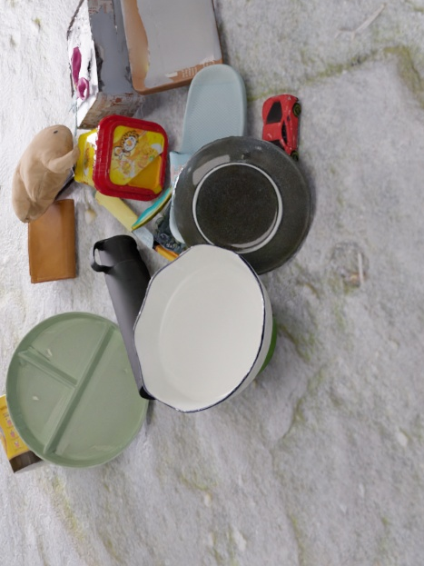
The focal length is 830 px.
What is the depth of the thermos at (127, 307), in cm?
116.3
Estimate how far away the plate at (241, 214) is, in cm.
103.5
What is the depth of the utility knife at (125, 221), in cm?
124.7
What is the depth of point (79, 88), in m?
1.218
